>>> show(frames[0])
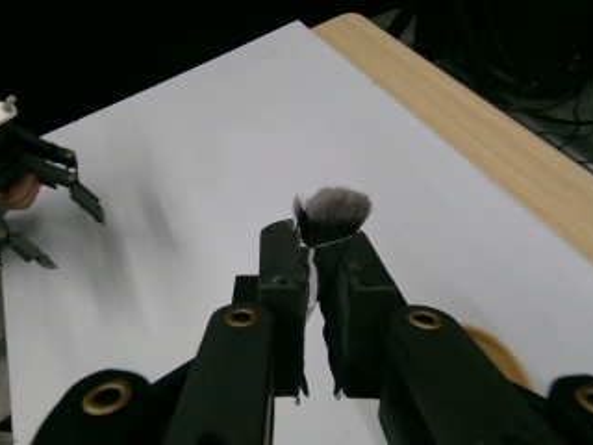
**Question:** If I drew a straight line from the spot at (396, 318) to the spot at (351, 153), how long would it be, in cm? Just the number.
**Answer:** 40.1

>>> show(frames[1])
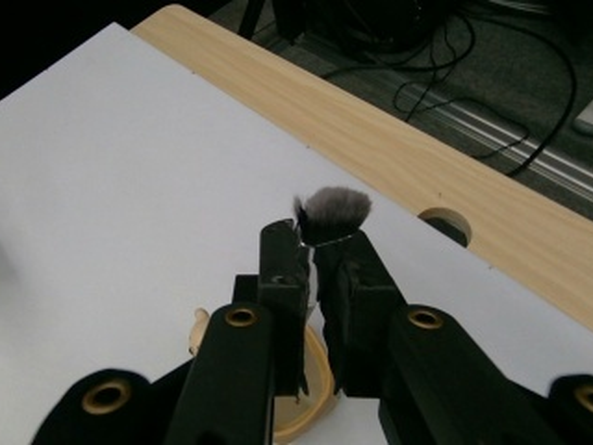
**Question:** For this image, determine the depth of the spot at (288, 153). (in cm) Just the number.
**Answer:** 40.8

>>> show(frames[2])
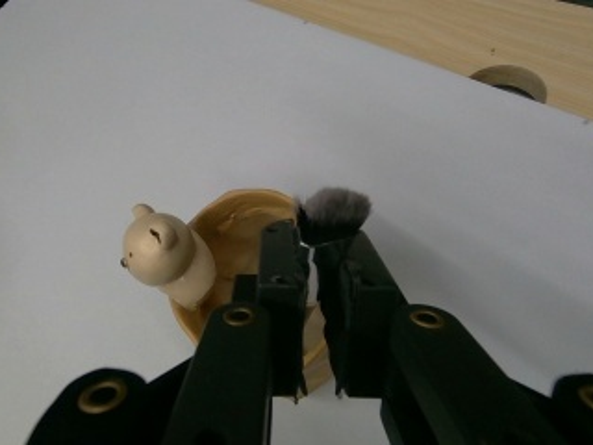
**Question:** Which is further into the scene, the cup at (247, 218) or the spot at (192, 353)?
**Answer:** spot at (192, 353)

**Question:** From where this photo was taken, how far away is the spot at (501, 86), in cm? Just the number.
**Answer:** 27.0

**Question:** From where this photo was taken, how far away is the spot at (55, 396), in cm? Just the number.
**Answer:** 23.3

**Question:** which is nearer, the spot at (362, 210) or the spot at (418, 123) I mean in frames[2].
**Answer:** spot at (362, 210)

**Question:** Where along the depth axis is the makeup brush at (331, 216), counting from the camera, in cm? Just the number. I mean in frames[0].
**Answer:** 9.2

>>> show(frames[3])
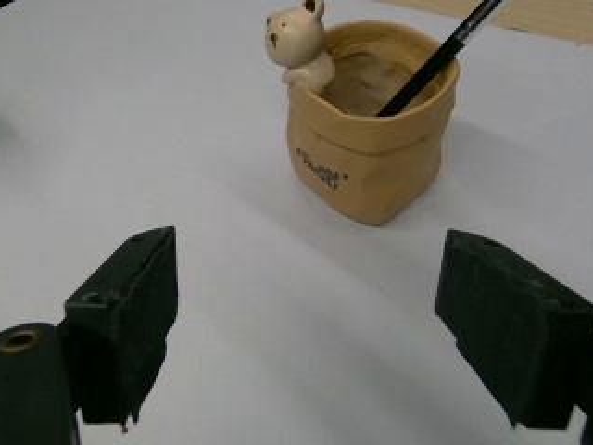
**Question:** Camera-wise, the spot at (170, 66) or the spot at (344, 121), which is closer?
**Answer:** spot at (344, 121)

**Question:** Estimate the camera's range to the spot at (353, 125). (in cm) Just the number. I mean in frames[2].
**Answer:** 25.7

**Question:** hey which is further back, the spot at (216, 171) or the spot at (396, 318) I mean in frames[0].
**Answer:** spot at (216, 171)

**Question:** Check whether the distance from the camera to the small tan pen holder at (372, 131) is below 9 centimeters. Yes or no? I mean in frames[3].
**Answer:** No

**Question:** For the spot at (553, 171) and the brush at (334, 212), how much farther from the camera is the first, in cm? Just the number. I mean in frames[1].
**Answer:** 108.8

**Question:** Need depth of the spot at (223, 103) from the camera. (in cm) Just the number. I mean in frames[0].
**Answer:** 54.0

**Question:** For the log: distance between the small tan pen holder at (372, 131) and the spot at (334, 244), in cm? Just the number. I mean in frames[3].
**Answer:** 7.2

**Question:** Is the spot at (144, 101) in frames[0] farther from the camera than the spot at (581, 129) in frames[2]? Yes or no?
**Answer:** Yes

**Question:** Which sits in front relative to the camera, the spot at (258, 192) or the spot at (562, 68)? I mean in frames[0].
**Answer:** spot at (258, 192)

